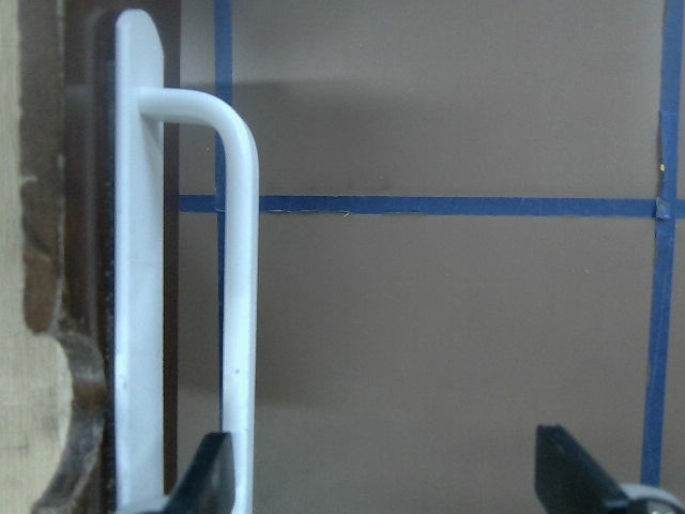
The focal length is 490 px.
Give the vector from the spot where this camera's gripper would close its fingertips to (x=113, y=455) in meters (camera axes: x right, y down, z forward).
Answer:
(-0.073, -0.007, -0.029)

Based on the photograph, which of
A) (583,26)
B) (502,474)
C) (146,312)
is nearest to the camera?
(146,312)

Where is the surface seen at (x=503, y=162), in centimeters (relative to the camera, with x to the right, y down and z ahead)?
(8.4, -5.0, 26.7)

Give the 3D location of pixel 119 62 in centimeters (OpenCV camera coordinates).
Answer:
(-5.9, -4.9, 12.6)

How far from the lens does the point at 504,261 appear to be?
27.1cm

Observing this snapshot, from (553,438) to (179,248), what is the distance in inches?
8.79

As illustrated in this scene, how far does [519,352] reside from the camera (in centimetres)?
27.3

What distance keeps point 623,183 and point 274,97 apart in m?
0.194

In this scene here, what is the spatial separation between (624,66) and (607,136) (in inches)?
1.44

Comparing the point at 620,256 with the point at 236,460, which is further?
the point at 620,256

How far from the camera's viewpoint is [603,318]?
268 mm

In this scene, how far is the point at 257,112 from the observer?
0.913 ft

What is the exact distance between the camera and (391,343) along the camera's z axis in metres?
0.280

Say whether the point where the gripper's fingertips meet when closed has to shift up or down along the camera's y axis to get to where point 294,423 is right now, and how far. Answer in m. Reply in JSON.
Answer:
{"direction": "down", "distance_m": 0.039}

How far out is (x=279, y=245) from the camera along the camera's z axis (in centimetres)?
28.2

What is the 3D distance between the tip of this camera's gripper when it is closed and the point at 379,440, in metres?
0.134

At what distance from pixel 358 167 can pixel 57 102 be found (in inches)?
7.15

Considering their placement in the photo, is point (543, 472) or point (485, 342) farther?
point (485, 342)

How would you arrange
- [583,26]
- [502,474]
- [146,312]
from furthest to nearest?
[502,474] → [583,26] → [146,312]

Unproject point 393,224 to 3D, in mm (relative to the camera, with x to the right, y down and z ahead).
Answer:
(25, -16, 275)

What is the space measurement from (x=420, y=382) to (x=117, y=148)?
0.683 feet

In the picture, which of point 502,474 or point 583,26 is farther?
point 502,474

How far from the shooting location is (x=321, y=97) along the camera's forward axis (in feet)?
0.900

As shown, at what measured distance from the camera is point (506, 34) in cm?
26.2

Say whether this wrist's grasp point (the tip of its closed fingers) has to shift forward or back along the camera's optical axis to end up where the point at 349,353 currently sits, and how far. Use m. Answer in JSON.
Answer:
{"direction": "forward", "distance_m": 0.123}

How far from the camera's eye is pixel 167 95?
142mm
